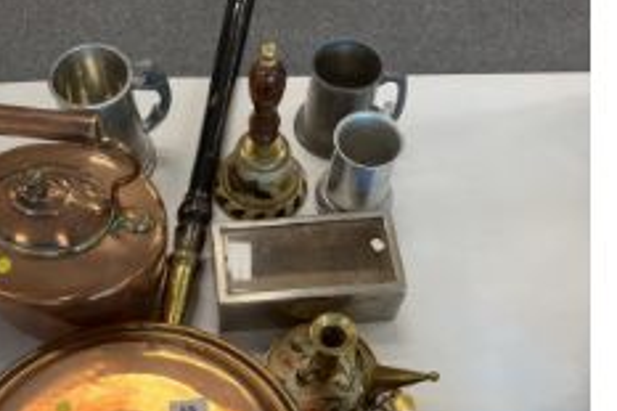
Operator: How long is it, the silver mug at (112, 94) (cm)? Leave out the unit.
Robot: 13.4
